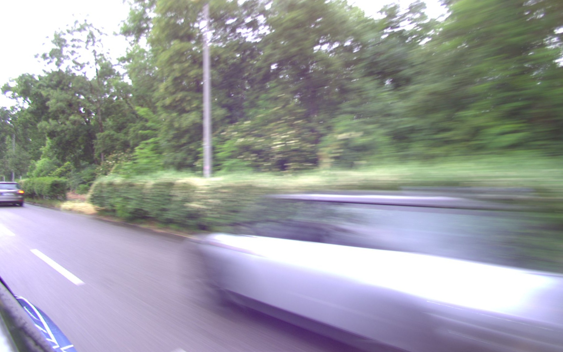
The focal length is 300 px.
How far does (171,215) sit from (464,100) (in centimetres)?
1025

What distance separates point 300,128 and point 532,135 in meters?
9.04

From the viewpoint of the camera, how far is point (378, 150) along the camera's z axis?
1046cm

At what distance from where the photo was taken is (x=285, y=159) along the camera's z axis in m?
14.5

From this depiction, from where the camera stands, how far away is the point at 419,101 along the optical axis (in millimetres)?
10690

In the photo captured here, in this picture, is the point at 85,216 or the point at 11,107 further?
the point at 11,107

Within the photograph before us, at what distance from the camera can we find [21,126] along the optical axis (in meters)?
56.5

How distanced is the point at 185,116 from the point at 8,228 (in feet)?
33.8

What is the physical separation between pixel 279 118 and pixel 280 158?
2.40m

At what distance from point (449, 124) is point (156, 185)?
32.3 feet

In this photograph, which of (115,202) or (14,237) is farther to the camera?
(115,202)

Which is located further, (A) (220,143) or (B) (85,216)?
(A) (220,143)

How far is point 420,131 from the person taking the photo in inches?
423

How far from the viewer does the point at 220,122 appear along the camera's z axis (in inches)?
721

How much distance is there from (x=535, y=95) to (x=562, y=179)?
782 centimetres

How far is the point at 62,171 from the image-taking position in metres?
40.5

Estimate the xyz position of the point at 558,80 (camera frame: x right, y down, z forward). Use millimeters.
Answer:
(7286, -2447, 7858)

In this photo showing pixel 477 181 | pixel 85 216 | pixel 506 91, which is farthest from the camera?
pixel 85 216

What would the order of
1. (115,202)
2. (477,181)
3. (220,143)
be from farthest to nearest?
(220,143) → (115,202) → (477,181)

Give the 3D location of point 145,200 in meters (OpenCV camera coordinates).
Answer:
(-4.51, 0.78, 9.77)

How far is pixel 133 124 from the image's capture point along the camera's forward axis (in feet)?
102

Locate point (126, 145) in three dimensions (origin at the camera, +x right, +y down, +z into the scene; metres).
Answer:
(-16.17, -3.11, 30.57)

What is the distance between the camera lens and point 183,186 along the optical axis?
26.8ft
